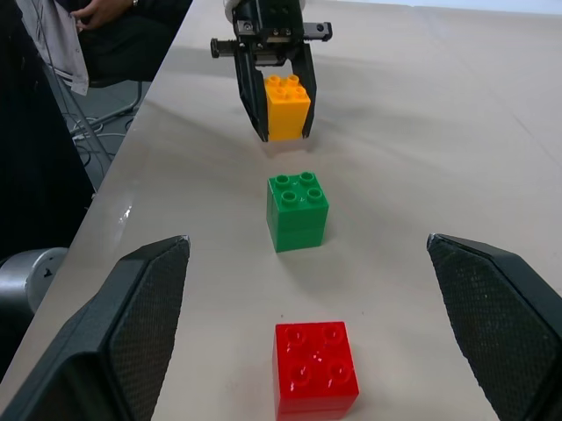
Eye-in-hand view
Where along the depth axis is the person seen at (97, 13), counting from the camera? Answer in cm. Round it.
Approx. 97 centimetres
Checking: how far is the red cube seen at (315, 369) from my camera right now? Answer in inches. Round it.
Approx. 6 inches
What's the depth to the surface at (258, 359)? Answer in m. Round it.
Approx. 0.17 metres
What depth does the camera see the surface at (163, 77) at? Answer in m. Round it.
Approx. 0.39 metres
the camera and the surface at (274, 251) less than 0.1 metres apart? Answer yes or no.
No
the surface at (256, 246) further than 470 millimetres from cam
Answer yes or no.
No
